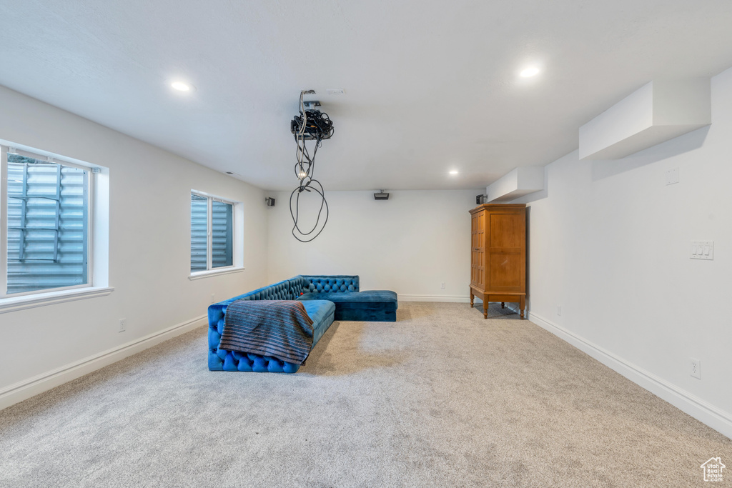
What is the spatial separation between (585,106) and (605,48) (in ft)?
2.68

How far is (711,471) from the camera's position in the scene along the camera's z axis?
1494mm

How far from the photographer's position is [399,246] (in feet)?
19.5

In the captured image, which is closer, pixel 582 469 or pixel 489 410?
pixel 582 469

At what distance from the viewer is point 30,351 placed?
2.21m

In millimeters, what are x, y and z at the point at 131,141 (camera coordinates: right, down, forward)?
(-2472, -1087, 3041)

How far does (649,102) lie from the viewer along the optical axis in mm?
1977

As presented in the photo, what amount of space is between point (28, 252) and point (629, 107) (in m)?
4.90

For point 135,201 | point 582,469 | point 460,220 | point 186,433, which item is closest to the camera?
point 582,469

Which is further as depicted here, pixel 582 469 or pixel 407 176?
pixel 407 176

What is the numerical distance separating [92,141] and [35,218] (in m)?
0.81

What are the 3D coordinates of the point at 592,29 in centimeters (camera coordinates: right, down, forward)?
(116, -110, 148)

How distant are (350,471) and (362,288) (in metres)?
4.52

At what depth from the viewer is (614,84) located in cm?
199

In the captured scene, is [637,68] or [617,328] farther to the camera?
[617,328]

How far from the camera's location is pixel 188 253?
3889 millimetres

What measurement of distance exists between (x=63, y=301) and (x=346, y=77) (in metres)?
2.94

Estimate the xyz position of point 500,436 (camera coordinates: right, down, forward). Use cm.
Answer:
(82, 118, 176)

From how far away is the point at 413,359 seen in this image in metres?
2.95

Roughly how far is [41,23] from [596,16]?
2.75 m

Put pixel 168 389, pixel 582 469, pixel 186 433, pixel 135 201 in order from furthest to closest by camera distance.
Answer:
pixel 135 201 → pixel 168 389 → pixel 186 433 → pixel 582 469

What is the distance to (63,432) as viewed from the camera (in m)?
1.78

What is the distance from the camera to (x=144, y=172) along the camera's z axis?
10.5ft
